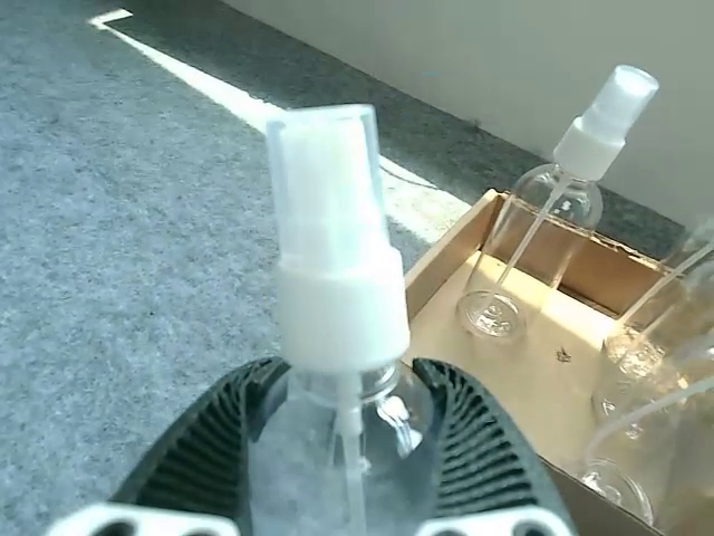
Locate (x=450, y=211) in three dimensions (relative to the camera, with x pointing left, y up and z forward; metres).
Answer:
(-0.057, 0.041, 0.359)

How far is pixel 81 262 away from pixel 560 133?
36.6cm

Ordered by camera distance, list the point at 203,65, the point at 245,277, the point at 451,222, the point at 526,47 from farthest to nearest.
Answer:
the point at 203,65 → the point at 526,47 → the point at 451,222 → the point at 245,277

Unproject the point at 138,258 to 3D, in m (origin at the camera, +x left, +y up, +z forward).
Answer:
(0.126, 0.005, 0.275)

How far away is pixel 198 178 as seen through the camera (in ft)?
1.110

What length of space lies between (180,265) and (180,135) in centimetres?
14.2

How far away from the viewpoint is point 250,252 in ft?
0.960

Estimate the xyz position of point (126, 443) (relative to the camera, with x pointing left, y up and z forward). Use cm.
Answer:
(9.7, -7.0, 20.1)

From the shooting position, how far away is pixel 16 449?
0.192m

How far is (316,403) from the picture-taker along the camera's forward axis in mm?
101

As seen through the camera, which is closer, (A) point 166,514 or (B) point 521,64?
(A) point 166,514

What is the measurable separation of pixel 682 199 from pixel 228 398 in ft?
1.317

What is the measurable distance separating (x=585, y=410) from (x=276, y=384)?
193 millimetres

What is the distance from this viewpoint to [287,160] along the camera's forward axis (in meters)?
0.090

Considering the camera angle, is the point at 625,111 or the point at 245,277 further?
the point at 245,277

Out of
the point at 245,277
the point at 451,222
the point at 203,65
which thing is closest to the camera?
the point at 245,277

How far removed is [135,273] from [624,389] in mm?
262

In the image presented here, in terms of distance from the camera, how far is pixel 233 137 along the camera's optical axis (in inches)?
15.13

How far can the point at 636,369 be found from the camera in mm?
263

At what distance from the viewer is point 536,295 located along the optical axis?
25.2cm

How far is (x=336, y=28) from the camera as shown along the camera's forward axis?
1.703ft

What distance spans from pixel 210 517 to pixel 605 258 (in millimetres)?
273

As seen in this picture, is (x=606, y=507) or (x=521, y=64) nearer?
(x=606, y=507)
